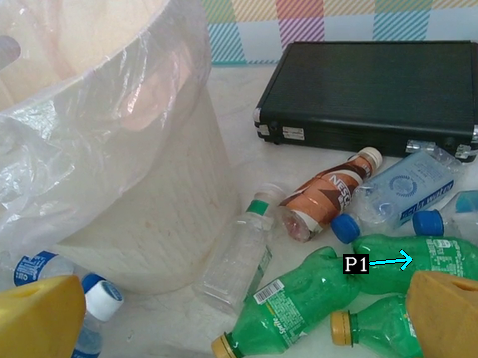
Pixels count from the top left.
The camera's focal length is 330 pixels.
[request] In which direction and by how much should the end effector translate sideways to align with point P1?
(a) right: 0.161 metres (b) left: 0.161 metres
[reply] a
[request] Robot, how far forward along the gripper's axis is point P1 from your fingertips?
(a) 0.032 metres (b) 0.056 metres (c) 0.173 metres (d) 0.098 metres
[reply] c
